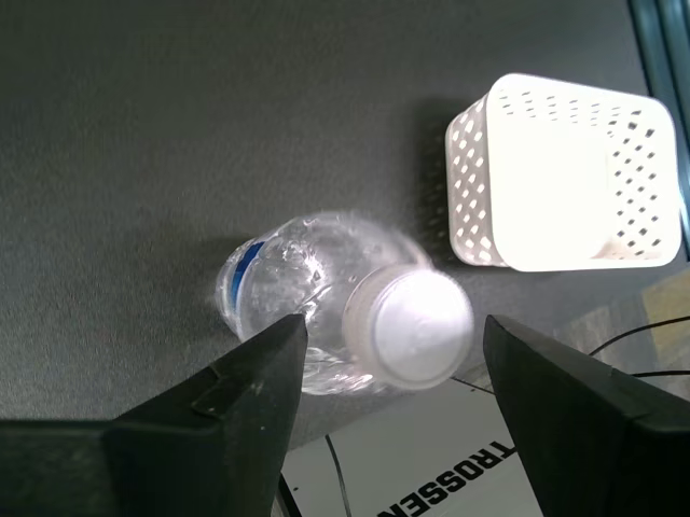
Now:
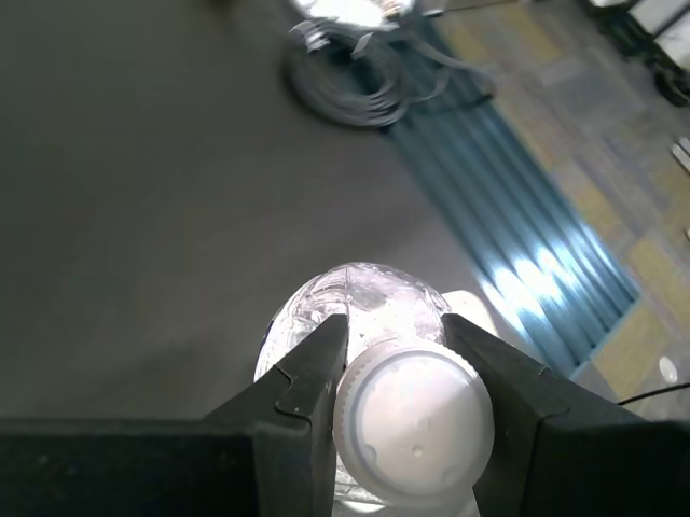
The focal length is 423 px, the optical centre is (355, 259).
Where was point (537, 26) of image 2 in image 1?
out of view
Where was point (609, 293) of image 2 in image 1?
out of view
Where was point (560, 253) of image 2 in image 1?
out of view
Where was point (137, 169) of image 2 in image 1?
out of view
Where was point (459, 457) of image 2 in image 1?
moved
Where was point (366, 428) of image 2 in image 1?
moved
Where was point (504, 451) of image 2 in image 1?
on the gripper
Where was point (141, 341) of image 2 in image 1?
[312, 39]
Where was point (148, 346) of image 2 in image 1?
[318, 46]
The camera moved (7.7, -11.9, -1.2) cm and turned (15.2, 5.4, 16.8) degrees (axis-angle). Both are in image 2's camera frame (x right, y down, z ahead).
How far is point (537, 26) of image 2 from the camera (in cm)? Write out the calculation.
Same point in image 1: out of view, so can't triangulate
Estimated depth ≈ 239.2 cm
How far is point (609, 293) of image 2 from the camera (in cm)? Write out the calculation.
Same point in image 1: out of view, so can't triangulate
Estimated depth ≈ 58.2 cm
